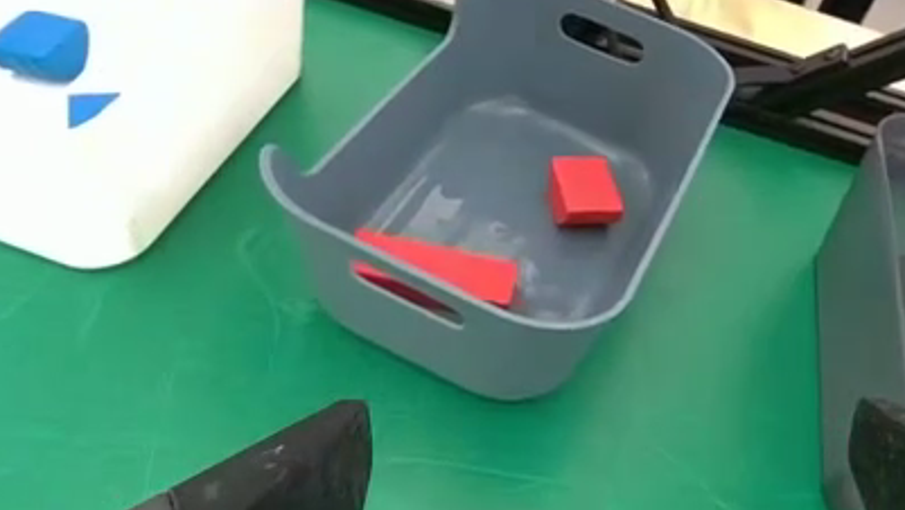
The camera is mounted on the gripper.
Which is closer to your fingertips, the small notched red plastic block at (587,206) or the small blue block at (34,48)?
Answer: small notched red plastic block
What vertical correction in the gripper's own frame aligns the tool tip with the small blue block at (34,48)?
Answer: 5.8 cm up
